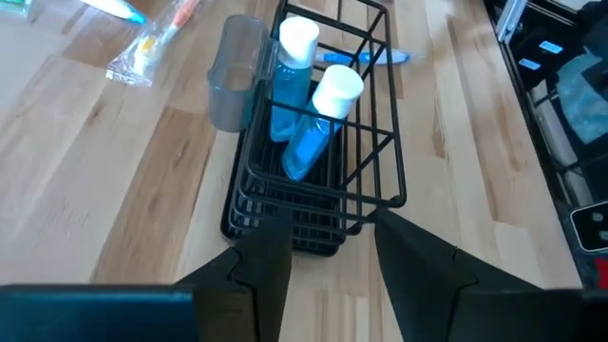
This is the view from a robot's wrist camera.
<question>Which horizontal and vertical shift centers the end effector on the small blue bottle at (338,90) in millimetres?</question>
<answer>Right 6 mm, up 41 mm.</answer>
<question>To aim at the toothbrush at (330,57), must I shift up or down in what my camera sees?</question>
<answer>Up.</answer>
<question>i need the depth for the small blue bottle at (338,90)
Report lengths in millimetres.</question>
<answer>159 mm.</answer>
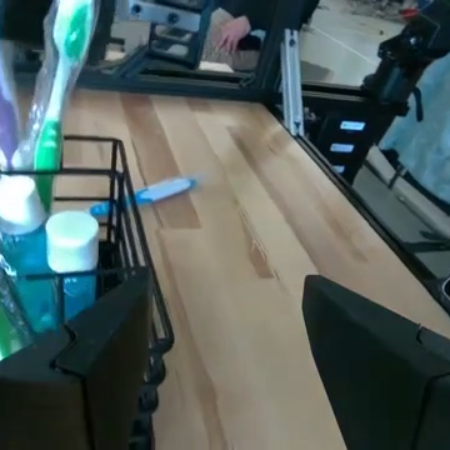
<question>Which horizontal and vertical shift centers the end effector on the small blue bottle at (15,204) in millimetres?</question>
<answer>Left 93 mm, up 1 mm.</answer>
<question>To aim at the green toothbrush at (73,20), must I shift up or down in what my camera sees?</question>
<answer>Up.</answer>
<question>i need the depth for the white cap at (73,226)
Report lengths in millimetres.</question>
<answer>177 mm.</answer>
